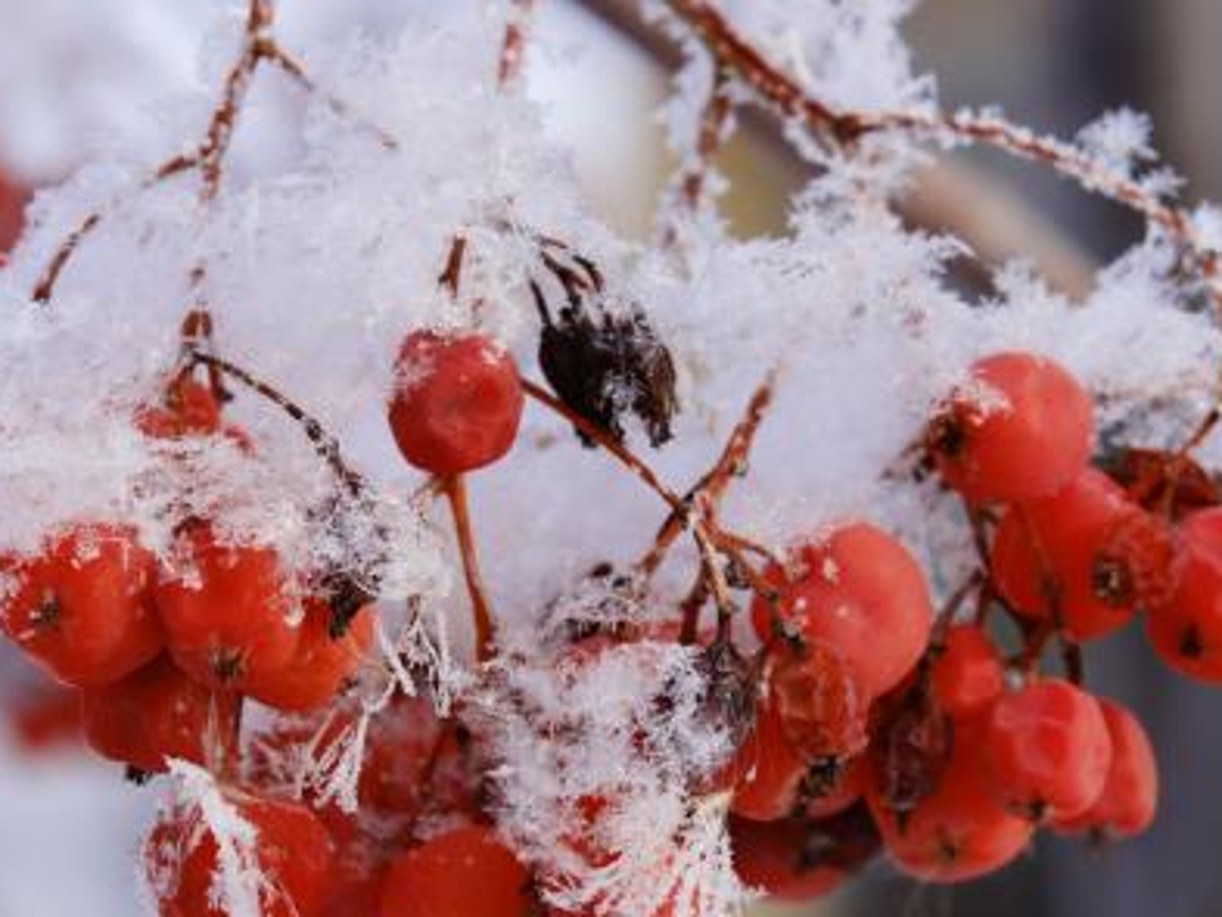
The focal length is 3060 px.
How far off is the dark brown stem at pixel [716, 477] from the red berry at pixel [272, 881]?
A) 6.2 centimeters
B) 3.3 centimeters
B) 3.3 centimeters
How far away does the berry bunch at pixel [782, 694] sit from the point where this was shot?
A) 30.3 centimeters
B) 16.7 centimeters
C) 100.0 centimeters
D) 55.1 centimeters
B) 16.7 centimeters
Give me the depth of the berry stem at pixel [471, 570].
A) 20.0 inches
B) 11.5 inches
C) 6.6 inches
C) 6.6 inches
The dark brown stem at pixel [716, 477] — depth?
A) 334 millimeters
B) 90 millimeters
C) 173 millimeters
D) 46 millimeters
C) 173 millimeters
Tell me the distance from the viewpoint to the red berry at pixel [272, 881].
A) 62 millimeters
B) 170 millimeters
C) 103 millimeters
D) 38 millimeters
B) 170 millimeters
